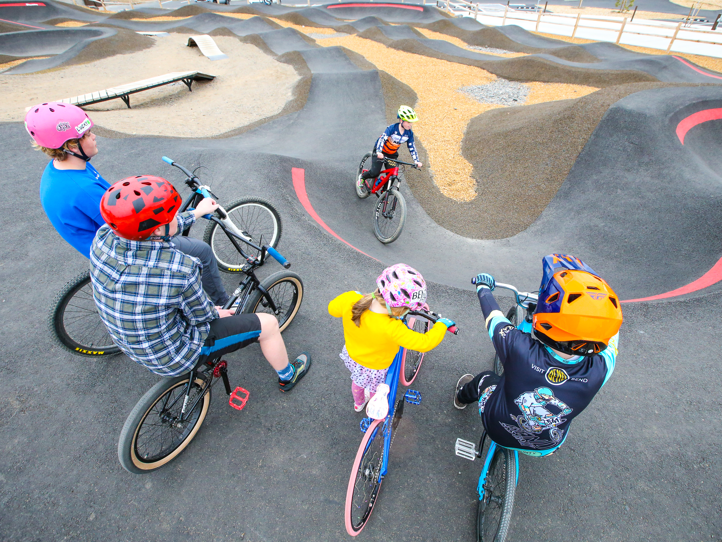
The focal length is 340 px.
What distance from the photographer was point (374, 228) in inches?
314

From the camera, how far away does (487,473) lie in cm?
292

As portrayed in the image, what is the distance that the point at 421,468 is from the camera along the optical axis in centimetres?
329

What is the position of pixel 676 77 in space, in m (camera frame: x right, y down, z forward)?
(16.51, -10.08, 17.32)

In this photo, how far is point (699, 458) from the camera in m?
3.22

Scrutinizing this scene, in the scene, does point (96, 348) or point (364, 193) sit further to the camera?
point (364, 193)

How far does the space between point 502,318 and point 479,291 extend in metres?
0.45

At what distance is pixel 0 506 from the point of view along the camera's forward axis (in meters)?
3.03

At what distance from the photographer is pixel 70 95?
16.0 metres

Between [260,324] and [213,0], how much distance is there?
167 ft

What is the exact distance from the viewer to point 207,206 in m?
3.60

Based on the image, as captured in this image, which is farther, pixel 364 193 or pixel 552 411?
pixel 364 193

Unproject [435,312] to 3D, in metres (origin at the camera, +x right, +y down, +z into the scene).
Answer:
(1.05, 0.58, 4.78)

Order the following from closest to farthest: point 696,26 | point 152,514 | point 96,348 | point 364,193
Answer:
point 152,514
point 96,348
point 364,193
point 696,26

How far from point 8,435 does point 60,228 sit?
81.0 inches

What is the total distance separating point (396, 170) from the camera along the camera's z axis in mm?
7614

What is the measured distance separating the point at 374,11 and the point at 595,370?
4150 centimetres

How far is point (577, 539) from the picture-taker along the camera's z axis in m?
2.83

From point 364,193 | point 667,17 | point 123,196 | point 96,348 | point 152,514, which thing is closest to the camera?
point 123,196

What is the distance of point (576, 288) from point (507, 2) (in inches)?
2230

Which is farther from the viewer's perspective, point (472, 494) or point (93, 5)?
point (93, 5)

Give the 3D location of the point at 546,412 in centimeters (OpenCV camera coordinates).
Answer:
(132, 100, 238)

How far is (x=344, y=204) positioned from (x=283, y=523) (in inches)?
266
